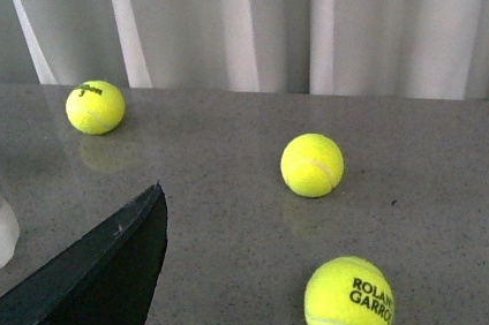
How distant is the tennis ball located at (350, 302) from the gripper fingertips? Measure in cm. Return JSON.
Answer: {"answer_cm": 25.9}
